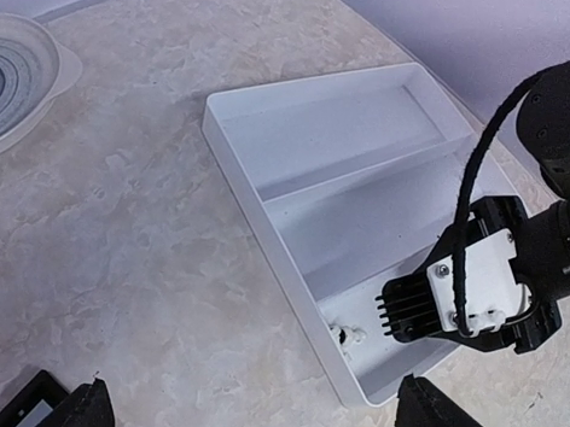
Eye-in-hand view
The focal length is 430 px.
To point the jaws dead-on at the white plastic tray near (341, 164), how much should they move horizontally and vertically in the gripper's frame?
right 8.5 centimeters and down 5.6 centimeters
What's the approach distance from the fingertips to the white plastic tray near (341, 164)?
roughly 29.1 centimeters
